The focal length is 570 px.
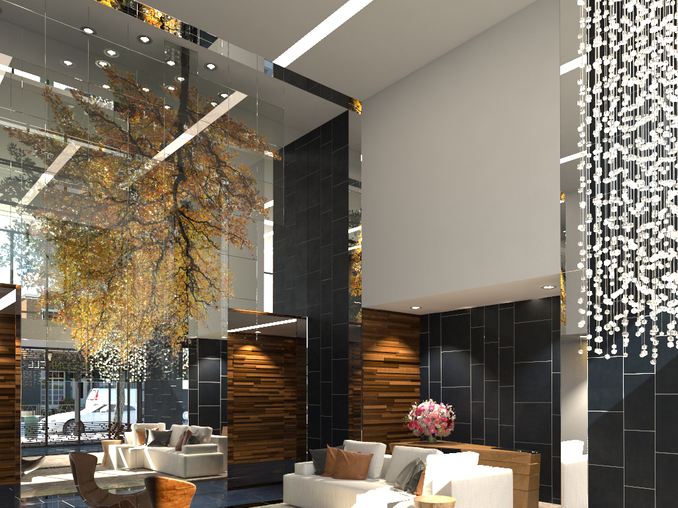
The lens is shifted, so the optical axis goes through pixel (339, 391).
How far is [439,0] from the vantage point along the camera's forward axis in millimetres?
6455

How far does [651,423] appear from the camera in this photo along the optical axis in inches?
217

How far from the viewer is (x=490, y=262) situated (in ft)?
22.7

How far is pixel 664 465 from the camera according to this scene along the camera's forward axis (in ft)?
17.8

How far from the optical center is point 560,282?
6.72 meters

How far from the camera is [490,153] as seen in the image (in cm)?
691

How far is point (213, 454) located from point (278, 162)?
4.38 meters

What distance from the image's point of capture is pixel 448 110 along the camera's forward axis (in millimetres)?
7418

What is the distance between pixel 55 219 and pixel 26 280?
42.4 inches

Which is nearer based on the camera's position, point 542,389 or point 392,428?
point 542,389

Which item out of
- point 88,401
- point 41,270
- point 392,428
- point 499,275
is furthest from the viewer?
point 392,428

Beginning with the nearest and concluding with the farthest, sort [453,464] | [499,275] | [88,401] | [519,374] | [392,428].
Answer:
1. [453,464]
2. [499,275]
3. [88,401]
4. [519,374]
5. [392,428]

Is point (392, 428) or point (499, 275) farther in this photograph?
point (392, 428)

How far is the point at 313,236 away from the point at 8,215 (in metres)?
4.77

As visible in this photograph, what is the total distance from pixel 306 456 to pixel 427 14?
6506 mm

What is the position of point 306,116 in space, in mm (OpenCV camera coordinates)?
(-526, -4406, 9162)

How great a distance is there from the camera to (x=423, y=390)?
9.43 metres

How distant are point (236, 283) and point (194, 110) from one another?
2250 mm

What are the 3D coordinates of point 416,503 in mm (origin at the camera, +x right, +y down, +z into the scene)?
(700, 1009, 5140)

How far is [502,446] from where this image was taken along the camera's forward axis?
8272 millimetres

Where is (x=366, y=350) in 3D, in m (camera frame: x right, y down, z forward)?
(0.42, -0.61, 8.73)

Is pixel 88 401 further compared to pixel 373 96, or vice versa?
pixel 373 96

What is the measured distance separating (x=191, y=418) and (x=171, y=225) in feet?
8.97
